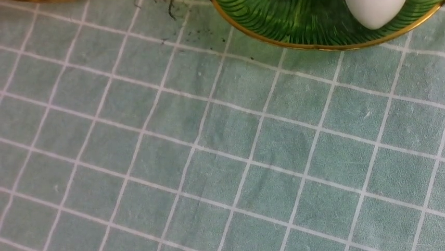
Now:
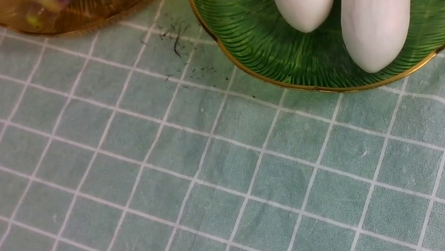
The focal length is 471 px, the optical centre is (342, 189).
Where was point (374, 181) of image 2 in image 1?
[378, 143]
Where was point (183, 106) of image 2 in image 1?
[181, 70]
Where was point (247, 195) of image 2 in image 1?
[249, 160]
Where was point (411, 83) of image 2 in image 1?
[414, 39]
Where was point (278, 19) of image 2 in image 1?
out of view
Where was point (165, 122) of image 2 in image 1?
[162, 88]
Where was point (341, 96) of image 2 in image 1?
[342, 55]
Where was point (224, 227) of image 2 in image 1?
[227, 193]
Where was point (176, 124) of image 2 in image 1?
[174, 90]
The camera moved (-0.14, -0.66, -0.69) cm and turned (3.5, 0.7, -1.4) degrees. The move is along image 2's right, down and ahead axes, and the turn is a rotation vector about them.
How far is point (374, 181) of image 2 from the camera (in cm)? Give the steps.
Match in image 1: (378, 143)
Lens distortion: small
With the camera's turn undone = (378, 143) rotated by (-3.5, -0.7, 1.4) degrees = (373, 173)
Disparity in y = 173 - 181 = -8 px, too small to triangulate
Estimated depth ≈ 38.0 cm
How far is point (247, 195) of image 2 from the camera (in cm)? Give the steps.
Match in image 1: (249, 160)
Lens distortion: small
With the camera's turn undone = (249, 160) rotated by (-3.5, -0.7, 1.4) degrees = (244, 186)
Disparity in y = 186 - 195 = -9 px, too small to triangulate
Estimated depth ≈ 39.0 cm
